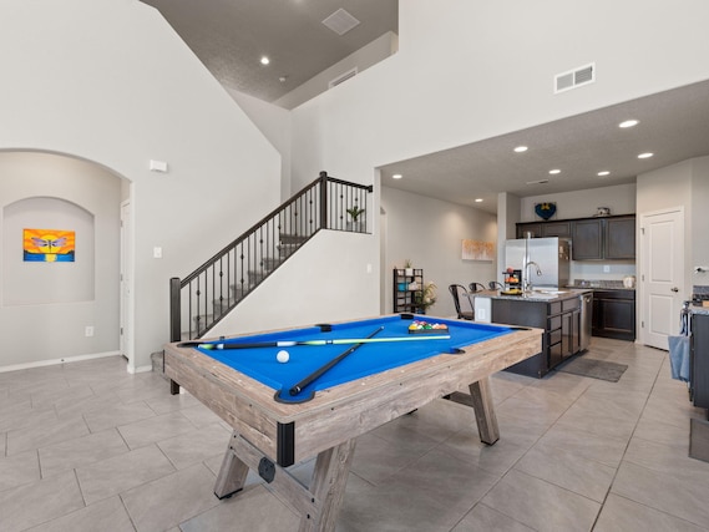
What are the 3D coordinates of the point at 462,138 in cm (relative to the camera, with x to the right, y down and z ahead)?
(138, -163, 478)

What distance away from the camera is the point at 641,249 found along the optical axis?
6264 millimetres

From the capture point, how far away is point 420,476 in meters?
2.20

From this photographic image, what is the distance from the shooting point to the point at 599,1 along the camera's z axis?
3.75 meters

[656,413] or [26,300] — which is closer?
[656,413]

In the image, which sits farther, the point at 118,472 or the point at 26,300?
the point at 26,300

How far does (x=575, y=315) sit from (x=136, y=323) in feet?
18.6

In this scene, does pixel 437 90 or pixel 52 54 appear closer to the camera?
pixel 52 54

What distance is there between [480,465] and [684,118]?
4.31 m

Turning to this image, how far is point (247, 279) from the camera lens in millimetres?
5384

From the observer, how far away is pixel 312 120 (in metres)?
6.87

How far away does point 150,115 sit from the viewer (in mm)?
4493

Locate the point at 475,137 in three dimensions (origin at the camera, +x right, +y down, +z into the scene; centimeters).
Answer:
(150, -160, 466)

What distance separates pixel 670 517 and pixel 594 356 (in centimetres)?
382

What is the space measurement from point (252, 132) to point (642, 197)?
6.40m

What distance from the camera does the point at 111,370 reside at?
4.29m

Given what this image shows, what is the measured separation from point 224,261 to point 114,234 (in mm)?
1599

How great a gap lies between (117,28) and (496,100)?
4582 millimetres

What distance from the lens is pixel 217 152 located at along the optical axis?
5.11 meters

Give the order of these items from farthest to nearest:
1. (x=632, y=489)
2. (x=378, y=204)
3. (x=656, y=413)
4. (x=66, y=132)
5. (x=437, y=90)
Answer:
(x=378, y=204)
(x=437, y=90)
(x=66, y=132)
(x=656, y=413)
(x=632, y=489)

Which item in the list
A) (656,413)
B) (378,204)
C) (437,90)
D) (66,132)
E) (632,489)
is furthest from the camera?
(378,204)

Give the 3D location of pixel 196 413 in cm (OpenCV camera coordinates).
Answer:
(-135, 125, 308)

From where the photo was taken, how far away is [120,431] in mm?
2715
